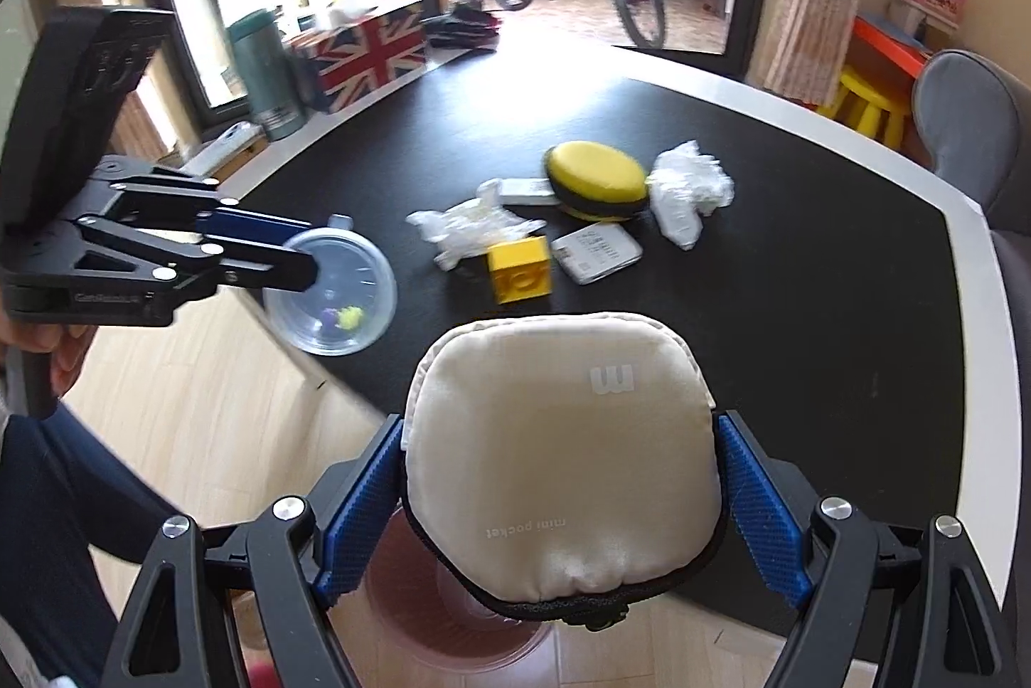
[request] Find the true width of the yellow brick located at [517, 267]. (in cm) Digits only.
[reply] 3.4
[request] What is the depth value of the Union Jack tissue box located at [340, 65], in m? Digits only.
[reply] 0.403
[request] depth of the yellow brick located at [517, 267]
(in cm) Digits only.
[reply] 24.1
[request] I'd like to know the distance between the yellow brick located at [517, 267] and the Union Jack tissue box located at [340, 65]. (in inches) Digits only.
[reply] 15.0
